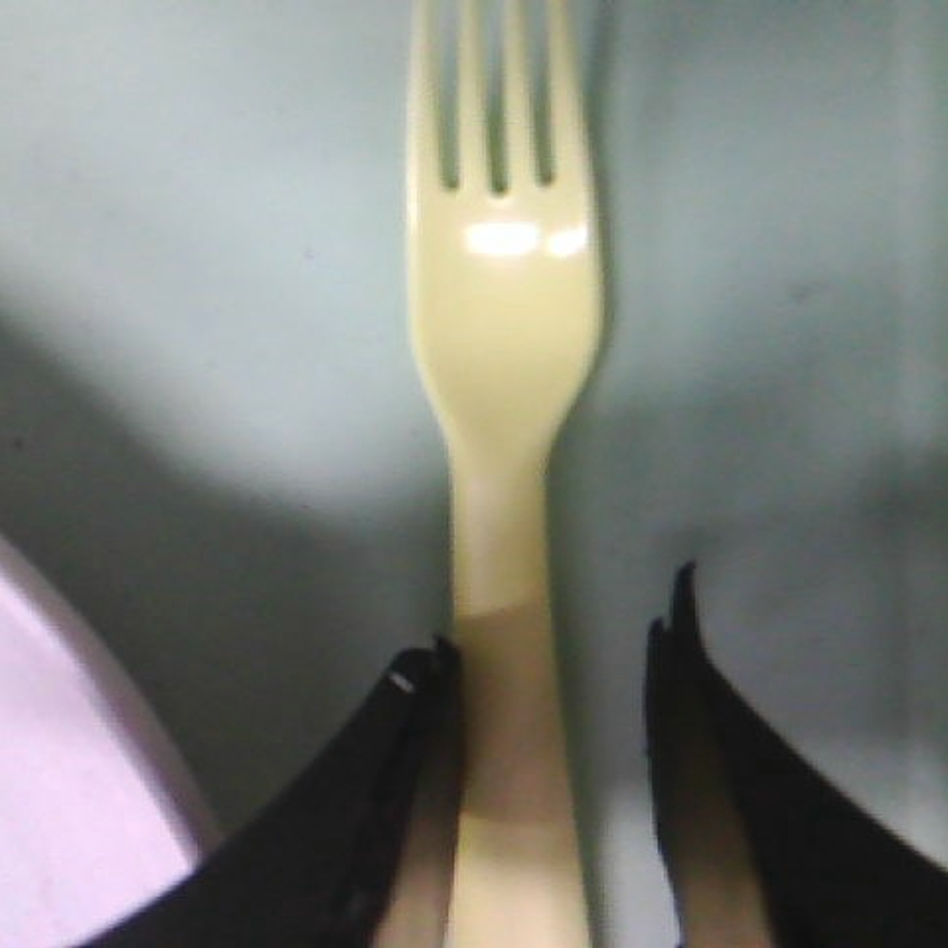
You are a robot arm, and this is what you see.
What's the z-distance of the yellow fork from the camera (mm)? Return JSON.
Answer: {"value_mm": 123}
Which way should you move, and how far in each direction, so you point directly at the yellow fork (mm)? Return JSON. Use signs: + is right and down.
Answer: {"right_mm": -6, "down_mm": -51}
